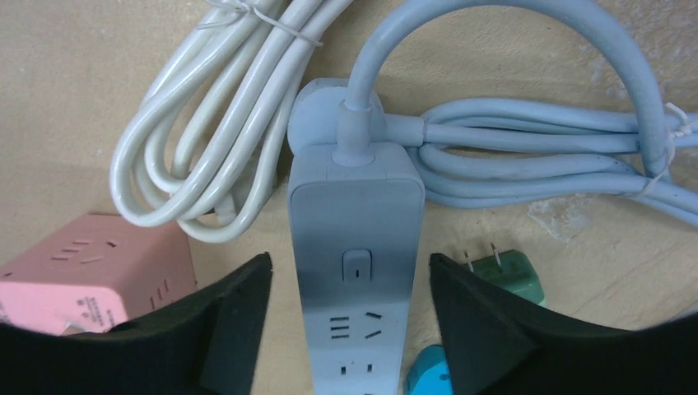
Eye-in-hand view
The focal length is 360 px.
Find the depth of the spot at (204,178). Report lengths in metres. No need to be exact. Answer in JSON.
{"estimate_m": 0.13}
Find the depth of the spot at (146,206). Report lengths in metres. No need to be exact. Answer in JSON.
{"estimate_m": 0.15}
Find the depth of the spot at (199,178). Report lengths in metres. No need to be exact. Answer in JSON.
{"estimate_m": 0.13}
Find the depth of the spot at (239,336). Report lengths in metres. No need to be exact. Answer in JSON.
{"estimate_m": 0.10}
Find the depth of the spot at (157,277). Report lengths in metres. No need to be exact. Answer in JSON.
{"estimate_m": 0.17}
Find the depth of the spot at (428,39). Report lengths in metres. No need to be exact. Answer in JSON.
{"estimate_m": 0.14}
